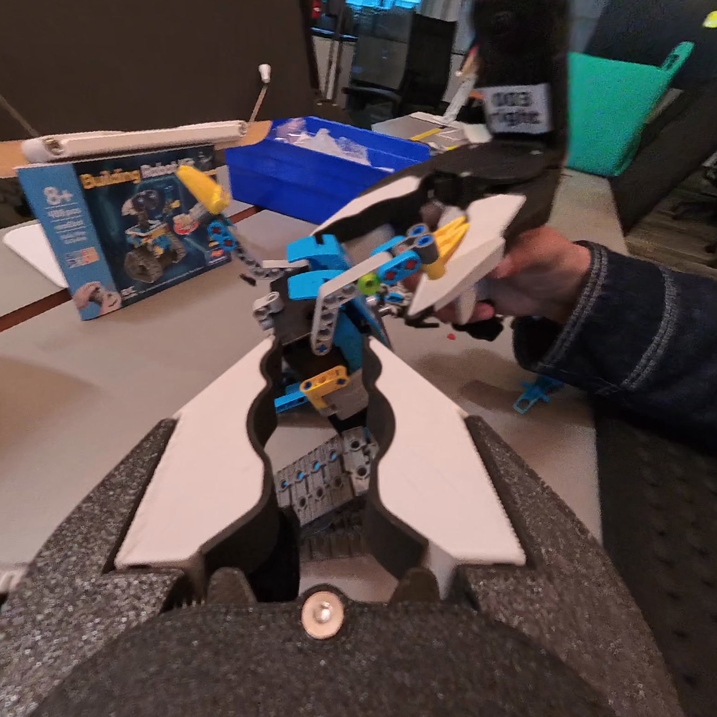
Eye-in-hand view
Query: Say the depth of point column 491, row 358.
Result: About 40.9 centimetres
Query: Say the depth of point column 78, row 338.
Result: About 31.1 centimetres
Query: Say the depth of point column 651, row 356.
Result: About 29.9 centimetres
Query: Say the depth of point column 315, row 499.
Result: About 18.5 centimetres
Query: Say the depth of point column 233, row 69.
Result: About 39.8 centimetres
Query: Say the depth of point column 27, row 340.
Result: About 29.8 centimetres
